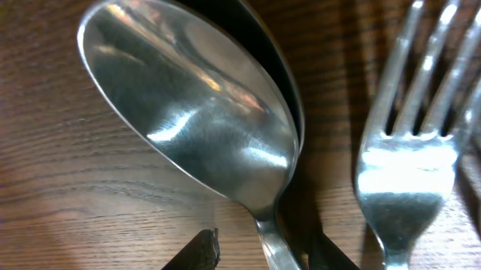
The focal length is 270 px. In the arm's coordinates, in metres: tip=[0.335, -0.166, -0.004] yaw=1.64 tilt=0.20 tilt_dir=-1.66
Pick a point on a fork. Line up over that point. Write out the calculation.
Fork: at (406, 160)
Spot straight below the gripper: (260, 240)
Gap right in the image ≈ 0.043 m
Gap up in the image ≈ 0.036 m
Image right, in the arm's axes = (cos(yaw), sin(yaw)) = (cos(1.64), sin(1.64)) = (-0.069, 0.998)
Image up, in the arm's axes = (-sin(yaw), cos(yaw)) = (-0.998, -0.069)
Move = gap right × image right + gap up × image up = 0.043 × (-0.069, 0.998) + 0.036 × (-0.998, -0.069) = (-0.039, 0.040) m
Goal = tip + move = (0.335, -0.166) + (-0.039, 0.040) = (0.296, -0.126) m
Length of the move = √((-0.039)² + 0.040²) = 0.056 m
Lined up before moving (within 0.02 m)? 0.056 ≥ 0.02, so no
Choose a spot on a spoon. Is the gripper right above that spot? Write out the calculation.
Spoon: at (184, 85)
Spot straight below the gripper: (260, 240)
Gap right in the image ≈ -0.020 m
Gap up in the image ≈ 0.056 m
Image right, in the arm's axes = (cos(yaw), sin(yaw)) = (cos(1.64), sin(1.64)) = (-0.069, 0.998)
Image up, in the arm's axes = (-sin(yaw), cos(yaw)) = (-0.998, -0.069)
Move = gap right × image right + gap up × image up = -0.020 × (-0.069, 0.998) + 0.056 × (-0.998, -0.069) = (-0.055, -0.024) m
Goal = tip + move = (0.335, -0.166) + (-0.055, -0.024) = (0.280, -0.190) m
Length of the move = √((-0.055)² + (-0.024)²) = 0.060 m
Lined up (within 0.02 m)? 0.060 ≥ 0.02, so no
